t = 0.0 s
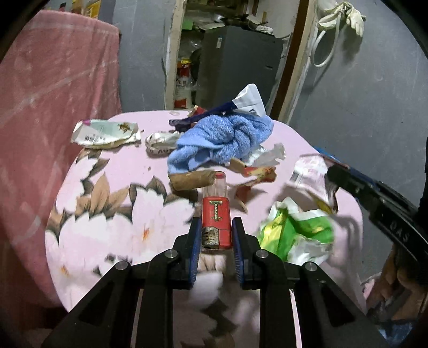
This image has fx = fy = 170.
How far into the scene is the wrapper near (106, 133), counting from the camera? Somewhere near 203 mm.
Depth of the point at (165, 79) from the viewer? About 600 mm.
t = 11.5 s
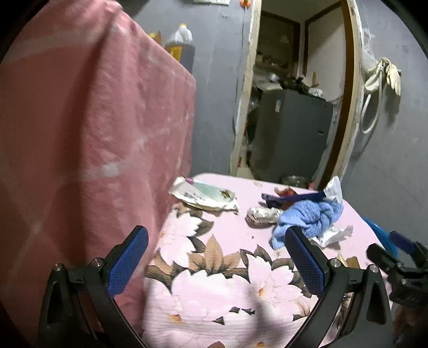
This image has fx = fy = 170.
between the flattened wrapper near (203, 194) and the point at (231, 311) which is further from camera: The flattened wrapper near (203, 194), by depth.
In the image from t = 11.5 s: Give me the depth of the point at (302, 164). About 1224 mm from the camera.
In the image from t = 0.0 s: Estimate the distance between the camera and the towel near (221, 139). Roughly 194 mm from the viewpoint.
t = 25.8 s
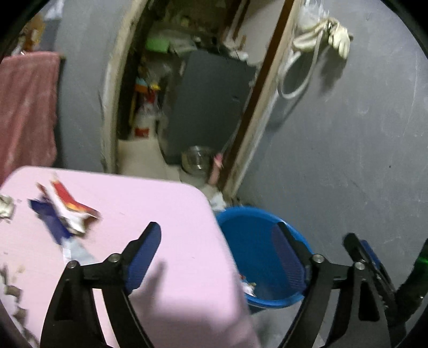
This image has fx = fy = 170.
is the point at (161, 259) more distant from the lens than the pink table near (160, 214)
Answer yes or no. no
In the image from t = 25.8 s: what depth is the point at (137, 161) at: I'd say 1145 mm.
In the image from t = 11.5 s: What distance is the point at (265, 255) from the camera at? The camera is 196 mm from the point at (265, 255).
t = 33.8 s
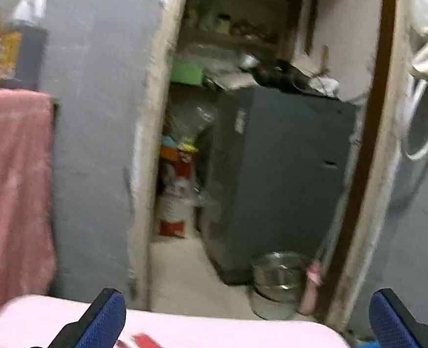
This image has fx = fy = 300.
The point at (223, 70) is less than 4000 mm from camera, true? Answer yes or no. yes
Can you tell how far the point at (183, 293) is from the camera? Roughly 1182 mm from the viewpoint.
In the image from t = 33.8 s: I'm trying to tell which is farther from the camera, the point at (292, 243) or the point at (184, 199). Probably the point at (184, 199).
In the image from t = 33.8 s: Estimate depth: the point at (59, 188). 678 mm from the camera.
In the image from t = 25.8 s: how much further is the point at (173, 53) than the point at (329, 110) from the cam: Close to 760 mm.
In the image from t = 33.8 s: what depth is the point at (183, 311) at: Maybe 1070 mm.
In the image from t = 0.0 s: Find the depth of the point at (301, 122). Roughly 952 mm from the viewpoint.
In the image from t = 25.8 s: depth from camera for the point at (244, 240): Close to 448 mm.
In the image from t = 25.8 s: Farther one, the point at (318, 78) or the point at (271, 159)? I'd go with the point at (271, 159).
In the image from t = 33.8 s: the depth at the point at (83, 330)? 77 mm from the camera.
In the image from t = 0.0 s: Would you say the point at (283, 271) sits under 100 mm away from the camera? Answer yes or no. yes
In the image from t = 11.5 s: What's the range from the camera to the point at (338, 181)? It's roughly 209 mm from the lens.
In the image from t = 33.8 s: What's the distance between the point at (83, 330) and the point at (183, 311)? Looks like 1106 mm.
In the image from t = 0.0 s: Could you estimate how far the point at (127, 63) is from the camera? 476 mm.
